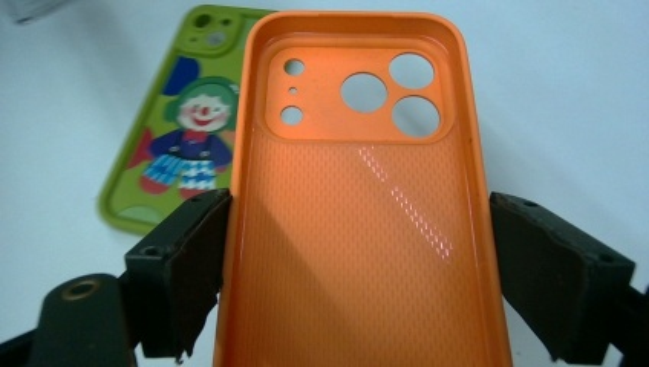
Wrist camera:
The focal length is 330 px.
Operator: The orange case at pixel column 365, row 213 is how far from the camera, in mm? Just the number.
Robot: 91
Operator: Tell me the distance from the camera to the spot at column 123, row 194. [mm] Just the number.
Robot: 173
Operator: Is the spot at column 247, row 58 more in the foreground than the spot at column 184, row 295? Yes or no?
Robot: no
